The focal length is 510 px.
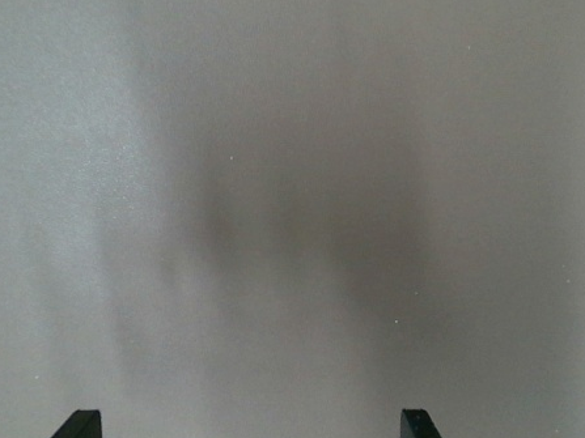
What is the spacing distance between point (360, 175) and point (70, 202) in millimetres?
143

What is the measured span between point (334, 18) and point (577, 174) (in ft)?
0.532

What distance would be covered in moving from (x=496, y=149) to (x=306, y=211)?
0.110m

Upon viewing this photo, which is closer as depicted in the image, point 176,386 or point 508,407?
point 176,386

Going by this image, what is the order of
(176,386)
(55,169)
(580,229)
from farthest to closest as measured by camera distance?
(580,229)
(176,386)
(55,169)

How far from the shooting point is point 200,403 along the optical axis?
260 millimetres

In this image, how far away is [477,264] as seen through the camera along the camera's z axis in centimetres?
28.2

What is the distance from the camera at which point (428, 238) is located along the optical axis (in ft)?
0.899

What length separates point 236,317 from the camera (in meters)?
0.259

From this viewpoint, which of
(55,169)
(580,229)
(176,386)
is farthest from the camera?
(580,229)

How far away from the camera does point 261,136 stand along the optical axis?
251 mm

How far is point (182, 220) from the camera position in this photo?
248 mm

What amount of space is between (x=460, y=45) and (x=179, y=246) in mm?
177

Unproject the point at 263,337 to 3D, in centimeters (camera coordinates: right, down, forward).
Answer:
(-1.5, 6.2, 26.3)

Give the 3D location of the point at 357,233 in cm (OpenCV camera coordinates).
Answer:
(3.4, 0.8, 26.6)

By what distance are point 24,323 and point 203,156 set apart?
11.8 centimetres

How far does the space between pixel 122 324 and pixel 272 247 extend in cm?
8.4

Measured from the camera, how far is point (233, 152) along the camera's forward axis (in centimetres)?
24.9

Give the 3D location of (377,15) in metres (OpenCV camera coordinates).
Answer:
(0.042, -0.102, 0.255)

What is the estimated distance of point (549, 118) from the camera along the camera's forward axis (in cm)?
28.0

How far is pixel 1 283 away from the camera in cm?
23.5

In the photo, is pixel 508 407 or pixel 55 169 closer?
pixel 55 169
